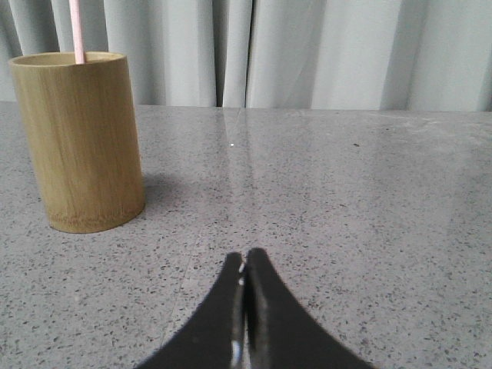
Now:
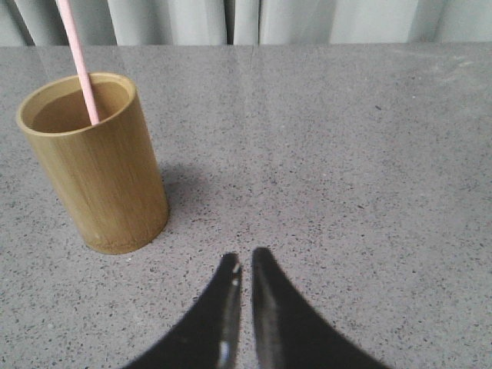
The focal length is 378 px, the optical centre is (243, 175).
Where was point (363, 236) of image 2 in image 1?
[346, 225]
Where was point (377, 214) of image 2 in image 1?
[360, 211]
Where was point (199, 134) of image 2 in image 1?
[183, 156]
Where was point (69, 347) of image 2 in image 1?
[9, 305]
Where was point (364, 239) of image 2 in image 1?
[347, 227]
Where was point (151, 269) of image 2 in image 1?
[118, 245]
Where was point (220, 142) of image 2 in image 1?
[203, 161]
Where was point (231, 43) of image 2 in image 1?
[219, 106]
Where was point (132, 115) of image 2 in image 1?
[120, 71]
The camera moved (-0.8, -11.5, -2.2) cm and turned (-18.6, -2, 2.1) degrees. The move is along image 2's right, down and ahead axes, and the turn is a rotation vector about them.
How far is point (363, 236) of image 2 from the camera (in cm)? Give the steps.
Same point in image 1: (346, 225)
Lens distortion: small
With the camera's turn undone = (346, 225) rotated by (18.6, 2, -2.1) degrees = (361, 97)
Parallax in y = 97 - 236 = -139 px
Pixels from centre = 97 - 175 = -78 px
Depth = (focal length * move down - pixels from centre * move ahead) / parallax = (378 * (-11.5) - (-78) * (-2.2)) / (-139) = (-4347 - 171.6) / (-139) = -4518.6 / (-139) = 32.5 cm
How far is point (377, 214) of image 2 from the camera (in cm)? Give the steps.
Same point in image 1: (360, 211)
Lens distortion: small
With the camera's turn undone = (360, 211) rotated by (18.6, 2, -2.1) degrees = (377, 82)
Parallax in y = 82 - 214 = -132 px
Pixels from centre = 82 - 175 = -93 px
Depth = (focal length * move down - pixels from centre * move ahead) / parallax = (378 * (-11.5) - (-93) * (-2.2)) / (-132) = (-4347 - 204.6) / (-132) = -4551.6 / (-132) = 34.5 cm
